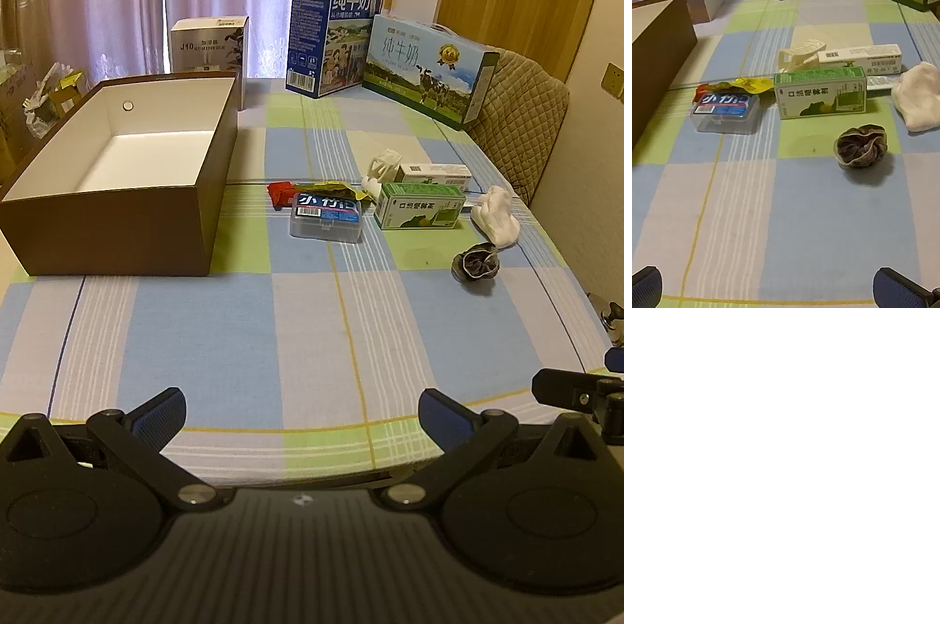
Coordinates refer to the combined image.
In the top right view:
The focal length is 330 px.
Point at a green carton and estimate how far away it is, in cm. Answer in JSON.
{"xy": [821, 91], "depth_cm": 38.9}
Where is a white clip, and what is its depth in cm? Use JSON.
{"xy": [801, 52], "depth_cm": 44.4}
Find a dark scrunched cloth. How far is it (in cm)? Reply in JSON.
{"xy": [863, 147], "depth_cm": 32.8}
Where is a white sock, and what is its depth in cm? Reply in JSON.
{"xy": [921, 96], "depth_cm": 36.4}
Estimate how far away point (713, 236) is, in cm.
33.6
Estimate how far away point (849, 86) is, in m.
0.380
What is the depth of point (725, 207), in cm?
35.7
